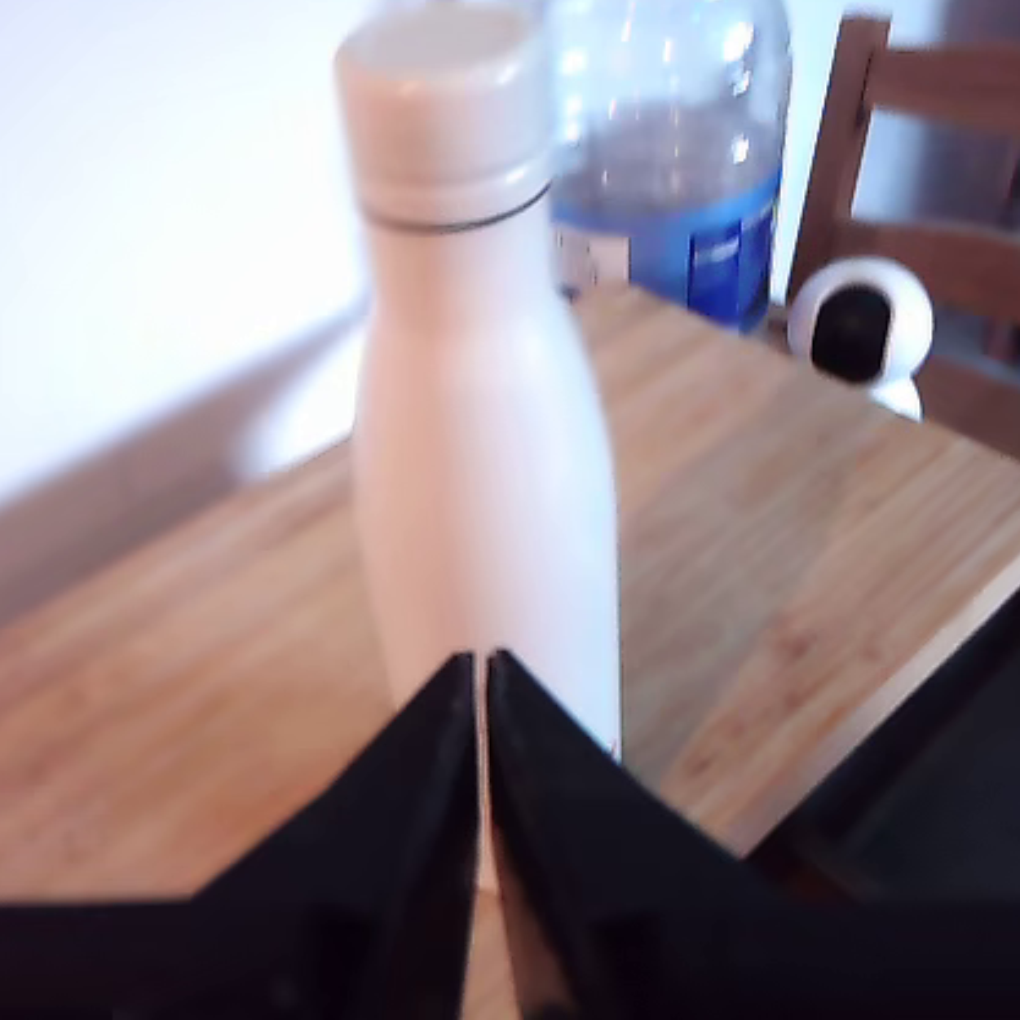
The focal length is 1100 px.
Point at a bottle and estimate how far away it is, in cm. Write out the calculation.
Position in the image: (483, 446)
Edges: (361, 386), (593, 377)
Size in pixels = √((593 − 361)² + (386 − 377)²) = 232 px
True size ≈ 5.4 cm
Distance from the camera = focal length × true size ÷ size in pixels = 1100 × 5.4 ÷ 232 = 25.6 cm
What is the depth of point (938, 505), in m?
0.465
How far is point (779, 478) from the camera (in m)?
0.487
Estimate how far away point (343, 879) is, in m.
0.082
